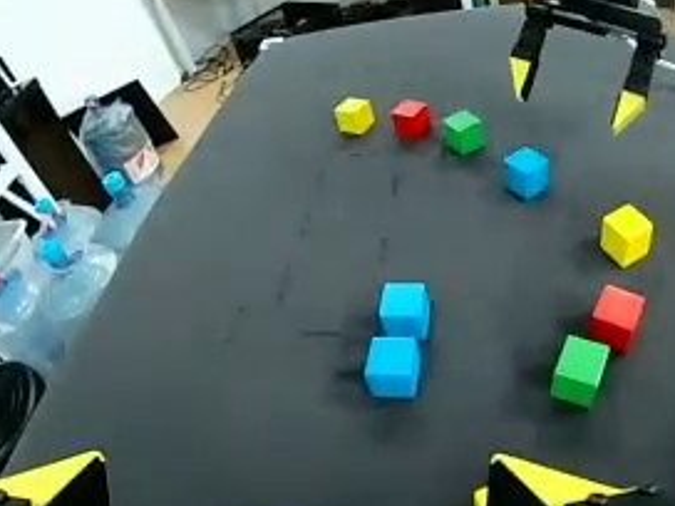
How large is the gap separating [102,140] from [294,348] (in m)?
1.913

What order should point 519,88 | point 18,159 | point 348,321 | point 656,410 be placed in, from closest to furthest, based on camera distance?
1. point 656,410
2. point 348,321
3. point 519,88
4. point 18,159

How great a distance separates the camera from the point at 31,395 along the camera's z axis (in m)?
1.019

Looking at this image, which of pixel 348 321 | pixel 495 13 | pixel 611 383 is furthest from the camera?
pixel 495 13

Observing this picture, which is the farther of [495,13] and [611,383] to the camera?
[495,13]

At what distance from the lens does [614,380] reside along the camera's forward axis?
30.4 cm

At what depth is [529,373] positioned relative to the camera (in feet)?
1.077

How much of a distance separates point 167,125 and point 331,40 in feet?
5.600

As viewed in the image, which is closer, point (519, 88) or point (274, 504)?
point (274, 504)

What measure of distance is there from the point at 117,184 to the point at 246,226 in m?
0.980

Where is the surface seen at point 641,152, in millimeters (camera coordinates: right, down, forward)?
(299, -99, 443)

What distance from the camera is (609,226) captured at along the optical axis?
36.1cm

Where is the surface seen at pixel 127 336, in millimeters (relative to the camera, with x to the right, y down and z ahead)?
(-197, 78, 461)

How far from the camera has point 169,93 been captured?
2921 millimetres

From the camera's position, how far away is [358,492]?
0.995 ft

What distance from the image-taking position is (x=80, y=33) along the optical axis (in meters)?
2.277

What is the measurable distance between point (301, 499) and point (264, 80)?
65.3 centimetres

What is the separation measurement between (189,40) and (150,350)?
303.5cm

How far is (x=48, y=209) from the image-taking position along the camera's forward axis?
139.6 cm

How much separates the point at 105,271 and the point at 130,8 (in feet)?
6.694

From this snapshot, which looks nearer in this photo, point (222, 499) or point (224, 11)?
point (222, 499)

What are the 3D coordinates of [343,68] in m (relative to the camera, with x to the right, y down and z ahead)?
(0.012, -0.273, 0.739)

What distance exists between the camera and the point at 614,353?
0.318m
